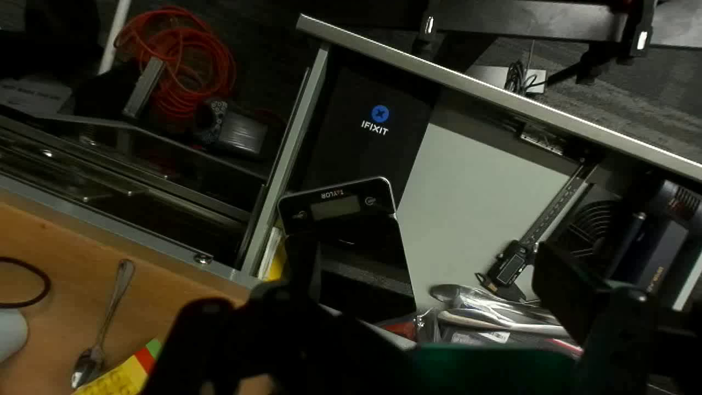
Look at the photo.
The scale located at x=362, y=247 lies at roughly 52.3 centimeters from the camera.
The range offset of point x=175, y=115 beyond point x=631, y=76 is 18.6 centimeters.
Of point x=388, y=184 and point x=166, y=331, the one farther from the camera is point x=388, y=184.
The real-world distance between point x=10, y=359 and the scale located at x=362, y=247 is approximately 42.1 centimeters.
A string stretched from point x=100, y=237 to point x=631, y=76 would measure 136.8 centimeters.
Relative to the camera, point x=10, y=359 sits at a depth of 45.3 centimeters.
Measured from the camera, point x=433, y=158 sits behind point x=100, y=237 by 8.7 centimeters.
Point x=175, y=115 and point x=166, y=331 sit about 108.9 centimeters from each other.
